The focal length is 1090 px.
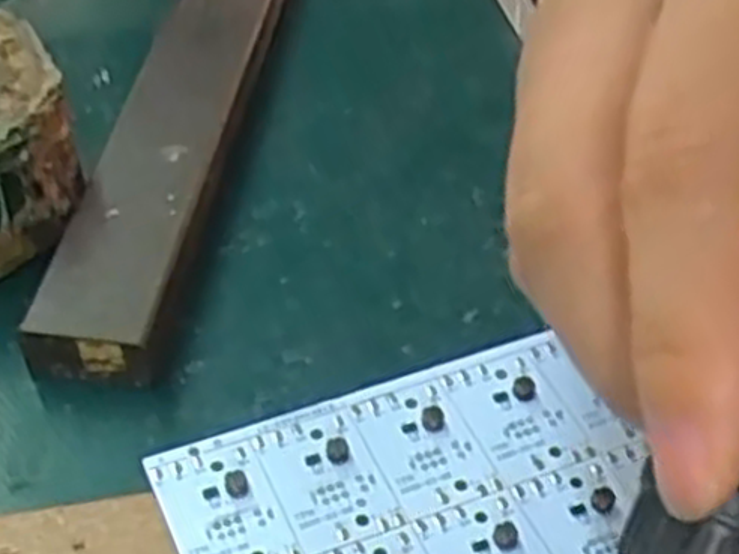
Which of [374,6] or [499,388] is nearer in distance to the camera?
[499,388]

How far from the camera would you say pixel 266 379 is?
255 mm

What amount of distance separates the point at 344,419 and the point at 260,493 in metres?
0.03

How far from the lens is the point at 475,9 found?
14.83 inches

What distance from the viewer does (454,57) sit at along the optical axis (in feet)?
1.18

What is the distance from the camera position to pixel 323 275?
0.926ft

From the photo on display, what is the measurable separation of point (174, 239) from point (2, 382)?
54 mm

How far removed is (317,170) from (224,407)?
0.299 ft

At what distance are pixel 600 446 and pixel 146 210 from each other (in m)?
0.13

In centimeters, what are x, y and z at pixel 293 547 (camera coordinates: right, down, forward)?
(-1.4, 5.0, 19.6)

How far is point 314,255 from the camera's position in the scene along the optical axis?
28.9cm

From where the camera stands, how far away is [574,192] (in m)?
0.14

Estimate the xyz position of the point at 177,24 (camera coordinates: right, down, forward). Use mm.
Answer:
(-58, -75, 335)

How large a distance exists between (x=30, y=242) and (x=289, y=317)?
0.223ft

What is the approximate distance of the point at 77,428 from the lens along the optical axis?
0.24 m

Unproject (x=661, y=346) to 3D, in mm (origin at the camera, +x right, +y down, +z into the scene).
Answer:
(34, 8, 129)

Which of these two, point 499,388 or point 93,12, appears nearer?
point 499,388

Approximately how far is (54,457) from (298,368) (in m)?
0.06

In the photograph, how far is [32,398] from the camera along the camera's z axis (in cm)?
24.6

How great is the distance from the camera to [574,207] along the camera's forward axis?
142 millimetres
